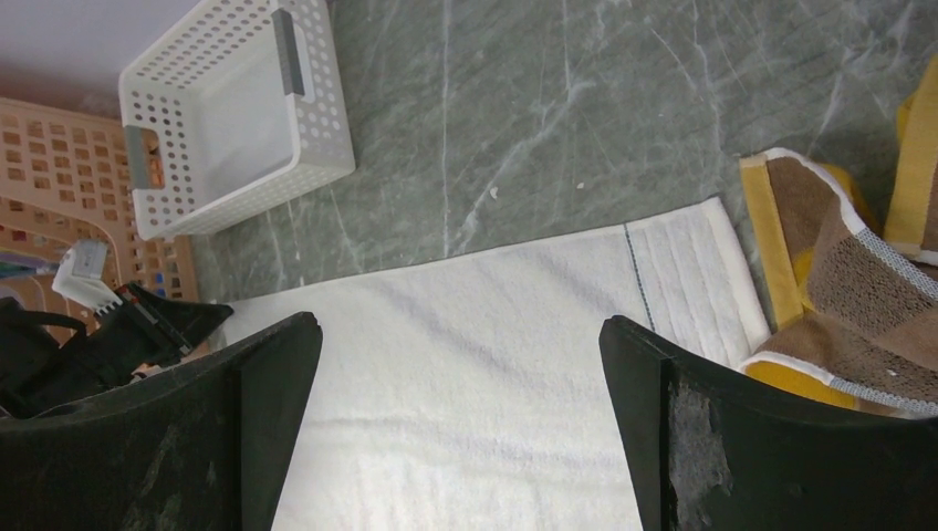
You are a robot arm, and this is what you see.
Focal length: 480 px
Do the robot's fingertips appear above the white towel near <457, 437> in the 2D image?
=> Yes
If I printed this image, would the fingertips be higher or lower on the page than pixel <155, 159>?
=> Lower
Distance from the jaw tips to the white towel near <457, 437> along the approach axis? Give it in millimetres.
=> 79 millimetres
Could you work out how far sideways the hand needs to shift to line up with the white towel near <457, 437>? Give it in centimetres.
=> Left: 1.3 centimetres
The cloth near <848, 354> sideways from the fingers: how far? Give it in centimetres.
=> Right: 21.3 centimetres
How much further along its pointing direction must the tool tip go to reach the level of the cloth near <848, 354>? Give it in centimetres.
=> 5.1 centimetres
